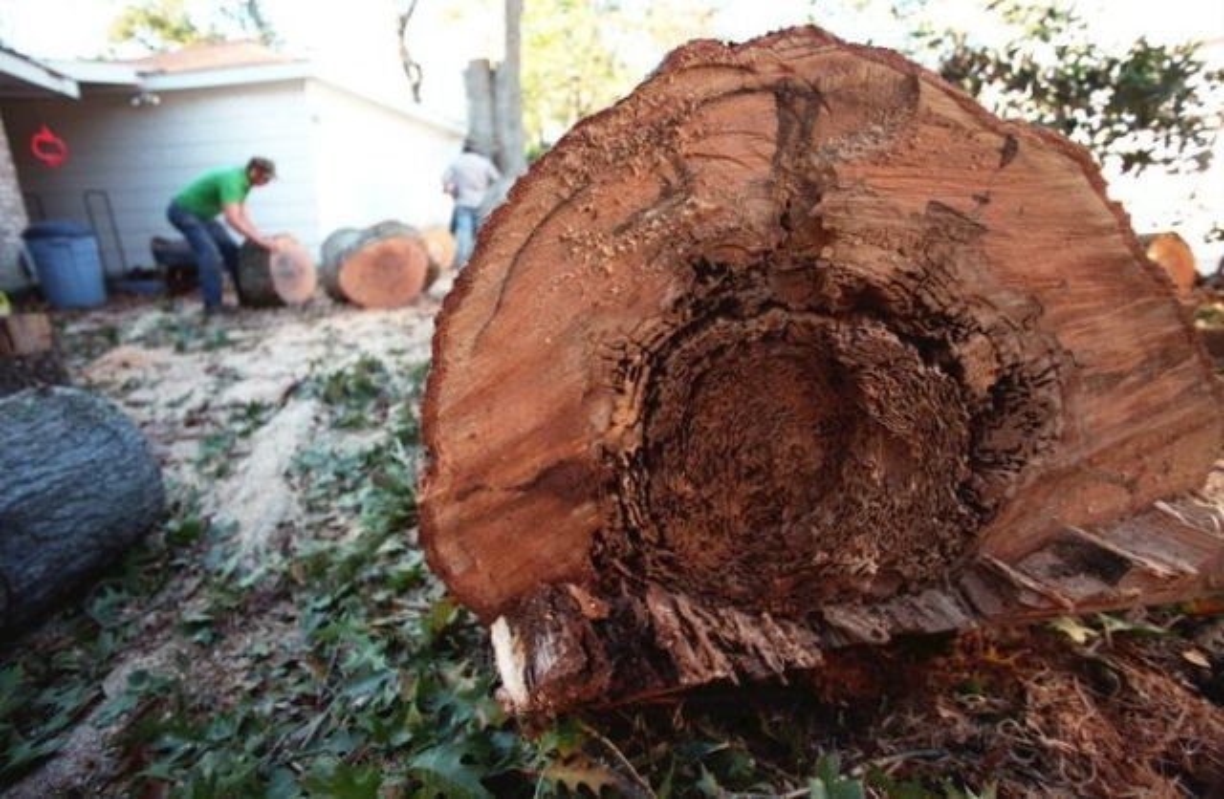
[request] How much is the distance from the spot at <656, 392> to the spot at <444, 457>, in mm? Return JSON.
[reply] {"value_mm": 277}
[request] Does the spot at <364, 585> or the spot at <444, 457> sit farther from the camera? Return JSON.
[reply] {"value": "spot at <364, 585>"}
[request] Estimate, in the real 3D scene, the distance from the spot at <637, 400> to the fallen log at <804, 385>. Answer in mm. Return JSON.
[reply] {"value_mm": 216}
[request] i need the depth for the fallen log at <804, 385>
Answer in mm. Return JSON.
[reply] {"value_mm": 1003}
[request] Is the camera more than 600 millimeters away from the spot at <637, 400>? Return JSON.
[reply] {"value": true}
[request] Determine whether the spot at <656, 392> is positioned at a distance of less than 2000 millimeters from the camera. Return JSON.
[reply] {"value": true}
